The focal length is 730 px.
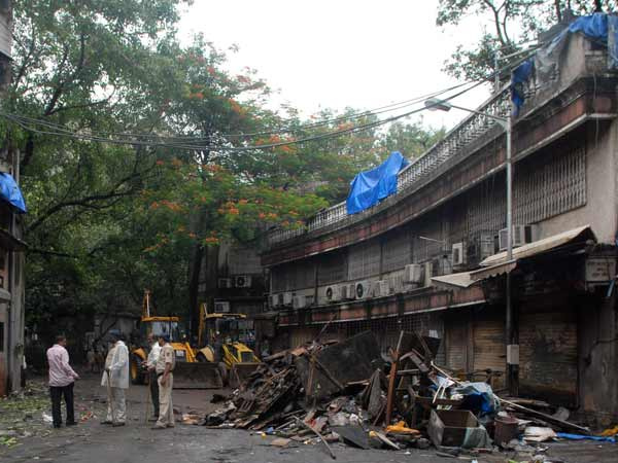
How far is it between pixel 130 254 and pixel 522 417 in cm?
2372

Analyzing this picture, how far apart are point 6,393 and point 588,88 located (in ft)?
60.8

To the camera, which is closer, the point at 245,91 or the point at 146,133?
the point at 146,133

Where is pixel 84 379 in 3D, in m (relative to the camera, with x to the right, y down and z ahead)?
(-10.94, 7.22, 35.48)

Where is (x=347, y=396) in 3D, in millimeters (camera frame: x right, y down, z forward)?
(843, 3607, 15850)

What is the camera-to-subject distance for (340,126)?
41.3 m

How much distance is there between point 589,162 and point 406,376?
5.57 meters

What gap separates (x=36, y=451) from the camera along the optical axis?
37.6ft

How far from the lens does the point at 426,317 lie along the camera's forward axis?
23541mm

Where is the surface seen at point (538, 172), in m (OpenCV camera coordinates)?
(5.20, -1.34, 16.46)

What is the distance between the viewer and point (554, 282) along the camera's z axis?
1484 cm

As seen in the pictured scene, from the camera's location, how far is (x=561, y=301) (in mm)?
15266

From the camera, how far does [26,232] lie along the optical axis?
1053 inches

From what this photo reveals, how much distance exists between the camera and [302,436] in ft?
43.7

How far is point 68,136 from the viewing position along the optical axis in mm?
22855

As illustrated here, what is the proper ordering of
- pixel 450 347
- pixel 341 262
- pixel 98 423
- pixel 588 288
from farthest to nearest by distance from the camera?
pixel 341 262, pixel 450 347, pixel 98 423, pixel 588 288

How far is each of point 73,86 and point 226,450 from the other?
14.8 metres

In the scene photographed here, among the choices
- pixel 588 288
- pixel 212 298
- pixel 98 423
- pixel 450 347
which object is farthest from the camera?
pixel 212 298

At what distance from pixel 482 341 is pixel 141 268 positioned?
92.9 feet

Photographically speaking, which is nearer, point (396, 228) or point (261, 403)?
point (261, 403)

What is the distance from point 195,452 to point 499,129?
34.3 ft

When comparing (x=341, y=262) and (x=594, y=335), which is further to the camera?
(x=341, y=262)

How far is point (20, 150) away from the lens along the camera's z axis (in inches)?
919
